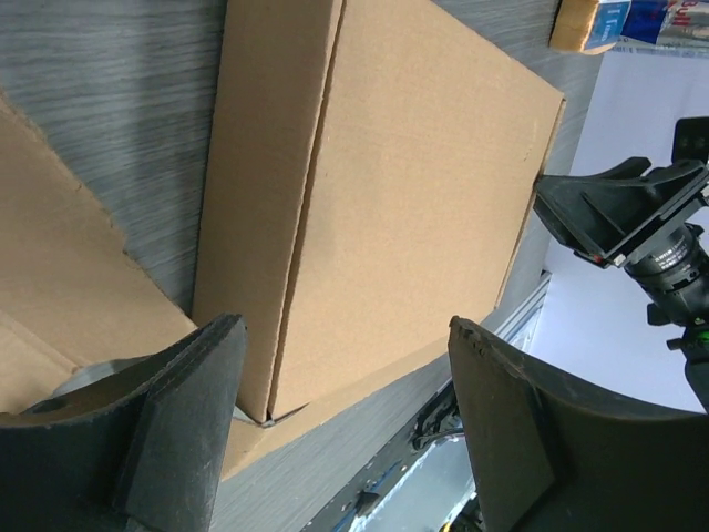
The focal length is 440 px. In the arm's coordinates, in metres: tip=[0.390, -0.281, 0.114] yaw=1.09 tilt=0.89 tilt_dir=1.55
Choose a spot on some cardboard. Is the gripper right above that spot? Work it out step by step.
Cardboard: at (380, 139)
Going straight down, the gripper lands at: (249, 269)
Gap right in the picture ~ 0.058 m
Gap up in the picture ~ 0.047 m
Picture right, in the arm's axes = (cos(yaw), sin(yaw)) = (cos(1.09), sin(1.09)) = (0.462, 0.887)
Picture up, in the arm's axes = (-sin(yaw), cos(yaw)) = (-0.887, 0.462)
Move = gap right * picture right + gap up * picture up = 0.058 * (0.462, 0.887) + 0.047 * (-0.887, 0.462) = (-0.015, 0.073) m
Target = tip + move = (0.390, -0.281) + (-0.015, 0.073) = (0.375, -0.208) m
Length of the move = sqrt((-0.015)**2 + 0.073**2) = 0.075 m
Lined up (within 0.02 m)? 0.075 >= 0.02, so no
